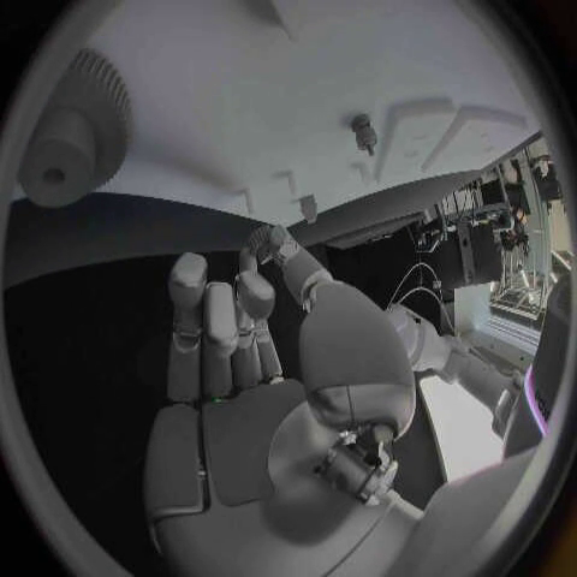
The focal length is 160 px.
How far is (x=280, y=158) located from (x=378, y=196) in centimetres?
23.9

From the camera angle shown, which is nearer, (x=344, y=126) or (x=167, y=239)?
(x=344, y=126)

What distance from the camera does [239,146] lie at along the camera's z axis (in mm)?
82

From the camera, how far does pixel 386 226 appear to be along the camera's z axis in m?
0.858

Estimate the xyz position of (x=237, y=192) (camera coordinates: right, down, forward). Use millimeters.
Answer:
(-42, -69, 134)

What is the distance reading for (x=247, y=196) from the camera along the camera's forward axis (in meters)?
0.127

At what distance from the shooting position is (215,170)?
0.094m

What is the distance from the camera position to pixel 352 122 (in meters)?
0.078

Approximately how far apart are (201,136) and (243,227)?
0.182 metres

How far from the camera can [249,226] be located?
24.6cm

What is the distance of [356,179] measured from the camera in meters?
0.167

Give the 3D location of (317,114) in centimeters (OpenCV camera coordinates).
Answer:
(1.9, -8.0, 7.2)

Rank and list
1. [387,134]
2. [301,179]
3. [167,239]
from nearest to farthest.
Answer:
[387,134], [301,179], [167,239]

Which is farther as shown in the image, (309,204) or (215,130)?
(309,204)

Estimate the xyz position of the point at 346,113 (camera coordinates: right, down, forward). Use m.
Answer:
(0.038, -0.085, 0.072)

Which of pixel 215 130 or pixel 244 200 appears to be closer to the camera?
pixel 215 130

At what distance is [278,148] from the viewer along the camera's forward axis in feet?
0.311

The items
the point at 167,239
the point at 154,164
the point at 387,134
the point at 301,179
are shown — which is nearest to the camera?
the point at 154,164

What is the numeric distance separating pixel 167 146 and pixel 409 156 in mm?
195

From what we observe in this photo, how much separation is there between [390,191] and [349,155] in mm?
187

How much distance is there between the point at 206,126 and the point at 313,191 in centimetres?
14.1

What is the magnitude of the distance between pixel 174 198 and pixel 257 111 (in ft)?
0.276

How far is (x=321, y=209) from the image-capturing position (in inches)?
10.04
